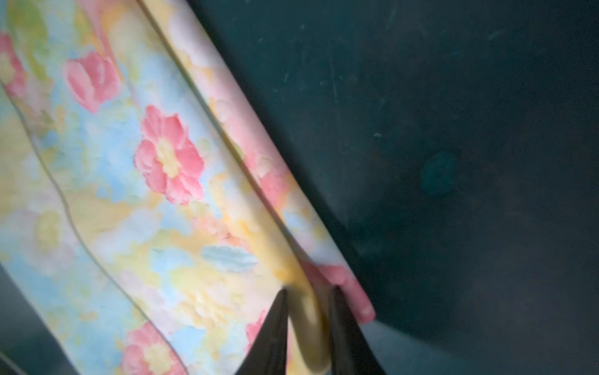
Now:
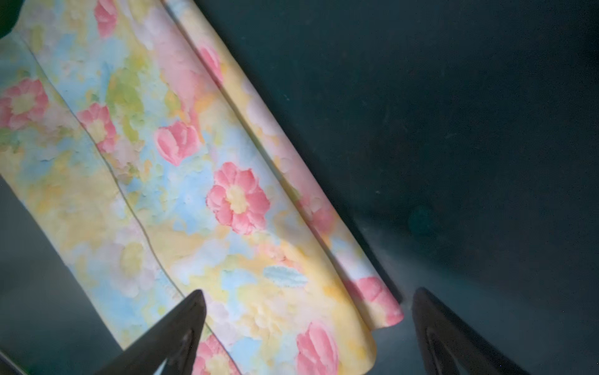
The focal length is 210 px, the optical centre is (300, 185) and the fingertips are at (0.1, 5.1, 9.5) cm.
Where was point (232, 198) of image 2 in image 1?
[163, 157]
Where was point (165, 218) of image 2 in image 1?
[88, 182]
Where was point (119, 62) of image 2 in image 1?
out of view
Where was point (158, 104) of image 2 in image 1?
[66, 27]
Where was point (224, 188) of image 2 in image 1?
[153, 144]
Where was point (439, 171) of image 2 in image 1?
[472, 95]
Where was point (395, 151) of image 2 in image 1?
[405, 69]
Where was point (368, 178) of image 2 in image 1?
[363, 115]
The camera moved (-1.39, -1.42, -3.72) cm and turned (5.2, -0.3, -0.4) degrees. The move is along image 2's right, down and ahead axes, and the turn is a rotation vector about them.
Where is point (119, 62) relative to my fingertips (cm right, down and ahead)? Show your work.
Same point in image 1: out of view, so can't triangulate
Depth by eye: about 15.5 cm
Right of the camera: about -13.4 cm
Down from the camera: about -8.5 cm
Offset = (right, down, depth) - fingertips = (-13.4, -8.5, 15.5) - (0.1, 5.1, 9.5) = (-13.5, -13.6, 6.0) cm
If I closed now, would that point be between the fingertips? no
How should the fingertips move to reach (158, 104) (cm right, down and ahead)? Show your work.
Same point in image 1: (66, 27)
Lens distortion: small
Without the rotation = (66, 27) rotated by (-5.2, 0.3, 0.4) degrees = (83, 54)
Parallax in x = 83 - 158 = -75 px
Pixels from centre = 83 - 300 = -217 px
Depth = (focal length * move right - pixels from centre * move ahead) / parallax = (210 * (-1.39) - (-217) * (-3.72)) / (-75) = (-291.9 - 807.24) / (-75) = -1099.14 / (-75) = 14.7 cm
Right of the camera: about -10.0 cm
Down from the camera: about -5.3 cm
Offset = (right, down, depth) - fingertips = (-10.0, -5.3, 14.7) - (0.1, 5.1, 9.5) = (-10.1, -10.4, 5.2) cm
If I closed now, would that point be between the fingertips? no
